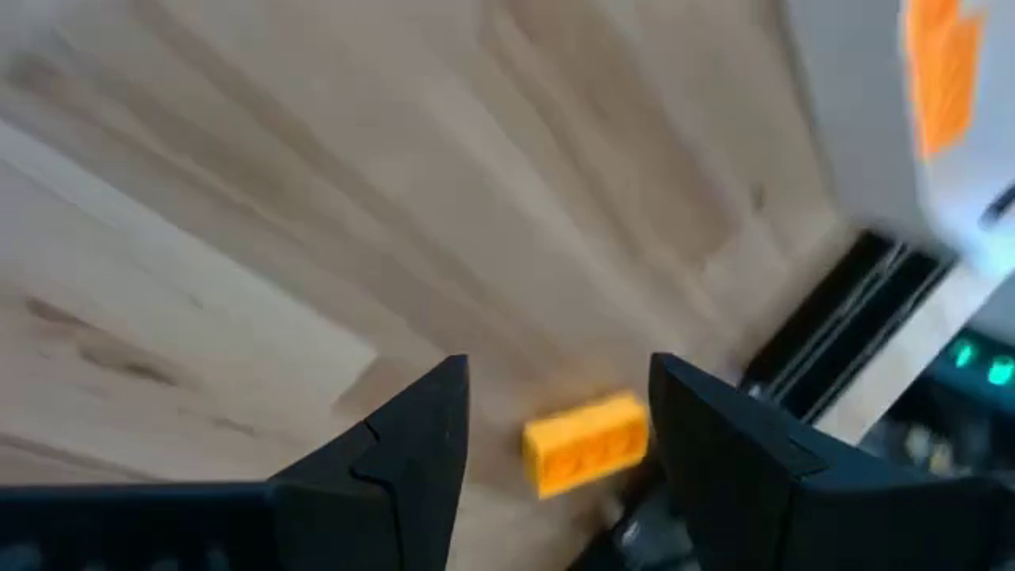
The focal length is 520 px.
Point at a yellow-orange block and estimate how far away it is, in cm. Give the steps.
Pixel: (587, 443)
Edges: (577, 409), (598, 477)
Span in pixels = √((598 − 577)² + (477 − 409)²) = 71 px
Actual span ≈ 3.8 cm
Distance = focal length × actual span ÷ span in pixels = 520 × 3.8 ÷ 71 = 27.8 cm
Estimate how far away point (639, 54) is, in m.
0.221
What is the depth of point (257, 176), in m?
0.178
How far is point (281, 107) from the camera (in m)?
0.174
